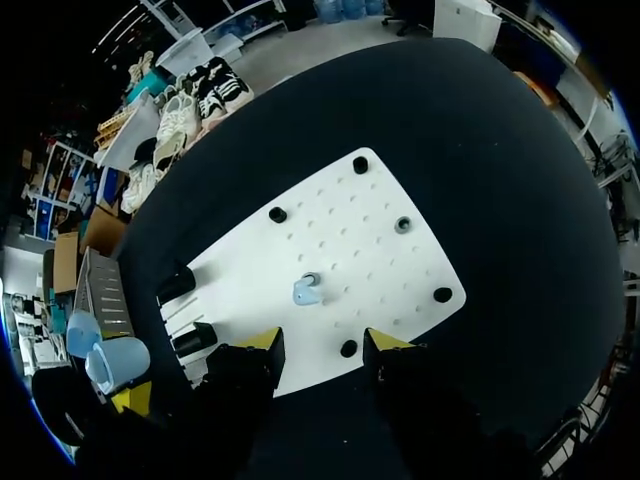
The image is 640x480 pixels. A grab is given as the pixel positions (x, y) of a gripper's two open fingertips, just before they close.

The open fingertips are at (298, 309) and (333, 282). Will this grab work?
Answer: Yes

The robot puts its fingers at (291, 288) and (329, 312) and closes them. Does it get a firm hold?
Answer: Yes

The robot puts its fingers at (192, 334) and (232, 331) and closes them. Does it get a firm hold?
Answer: No

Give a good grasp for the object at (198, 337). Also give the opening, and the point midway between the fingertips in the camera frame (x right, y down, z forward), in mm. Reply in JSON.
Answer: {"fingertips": [[192, 320], [211, 359]], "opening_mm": 44, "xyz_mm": [-122, 88, 171]}

